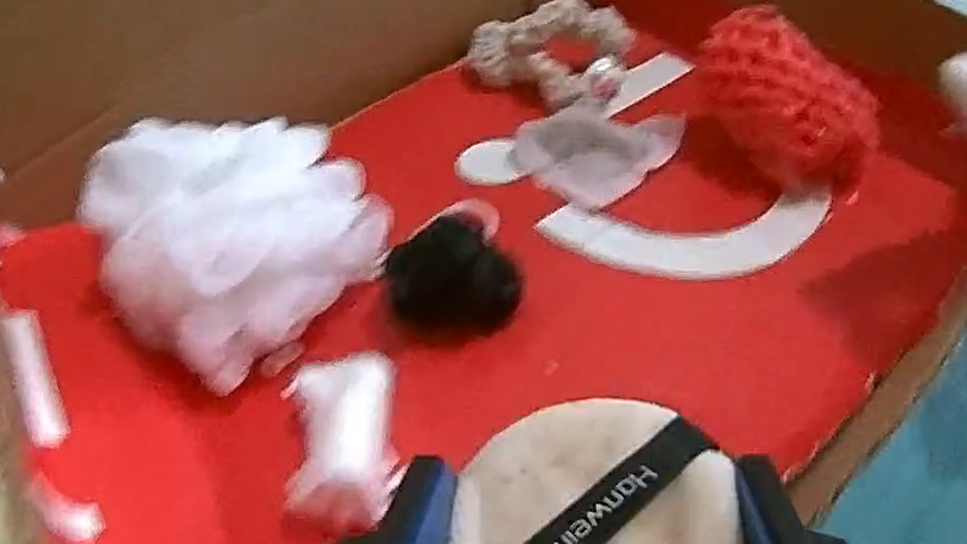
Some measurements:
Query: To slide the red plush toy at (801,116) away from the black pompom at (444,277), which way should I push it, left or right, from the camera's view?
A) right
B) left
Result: A)
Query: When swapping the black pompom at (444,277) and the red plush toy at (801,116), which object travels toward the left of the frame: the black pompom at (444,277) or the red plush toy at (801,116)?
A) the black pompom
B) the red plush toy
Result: B)
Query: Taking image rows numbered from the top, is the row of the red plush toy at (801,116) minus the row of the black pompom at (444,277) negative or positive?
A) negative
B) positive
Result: A)
